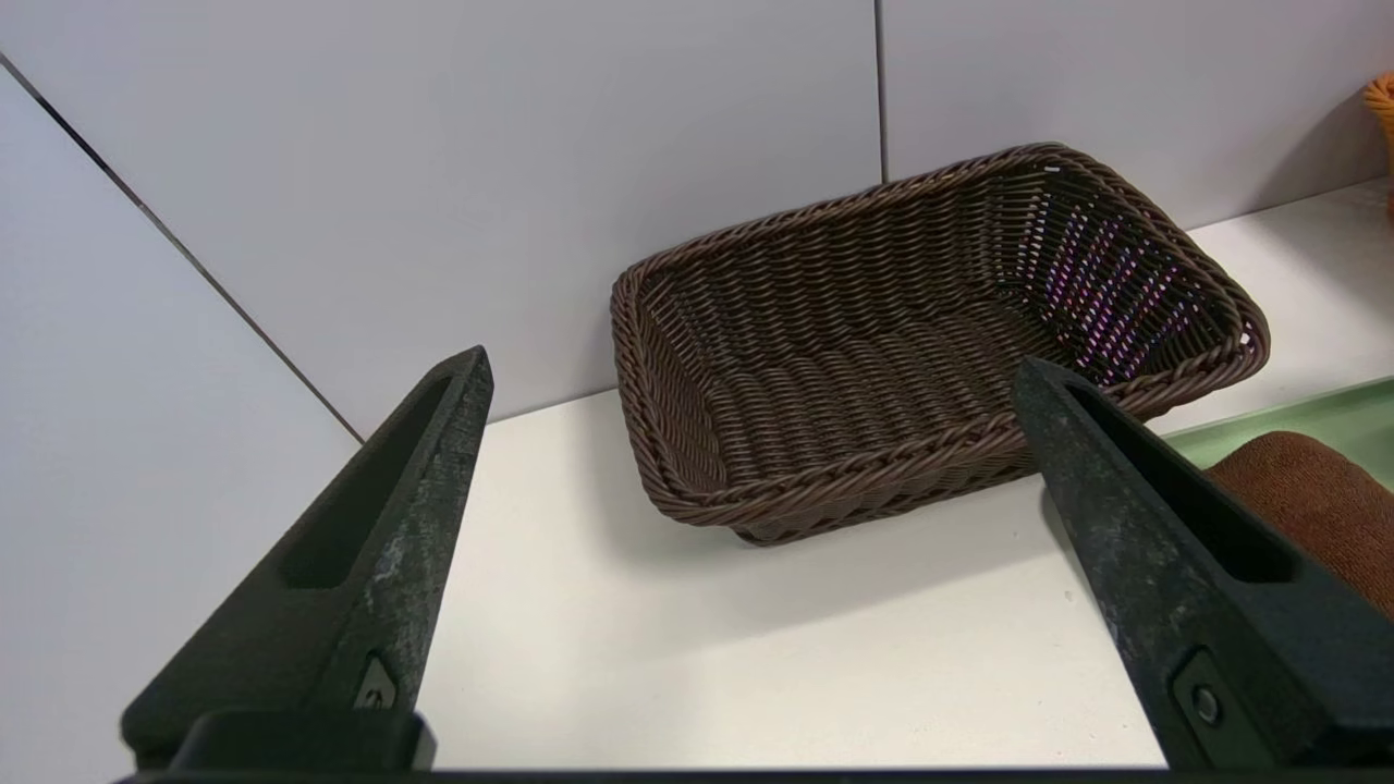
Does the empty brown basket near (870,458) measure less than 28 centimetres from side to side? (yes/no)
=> Yes.
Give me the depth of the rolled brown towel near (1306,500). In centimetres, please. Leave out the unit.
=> 29.2
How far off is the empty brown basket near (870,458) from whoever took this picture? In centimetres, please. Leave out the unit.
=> 31.0
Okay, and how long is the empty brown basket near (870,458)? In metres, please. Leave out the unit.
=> 0.297
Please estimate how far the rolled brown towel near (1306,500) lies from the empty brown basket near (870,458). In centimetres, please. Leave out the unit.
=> 18.1
